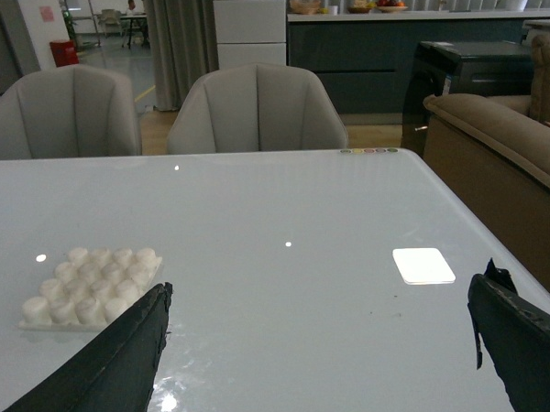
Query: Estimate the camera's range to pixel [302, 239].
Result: about 581 mm
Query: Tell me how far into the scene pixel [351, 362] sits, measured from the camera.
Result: about 385 mm
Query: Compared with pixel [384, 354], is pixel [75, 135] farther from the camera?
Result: yes
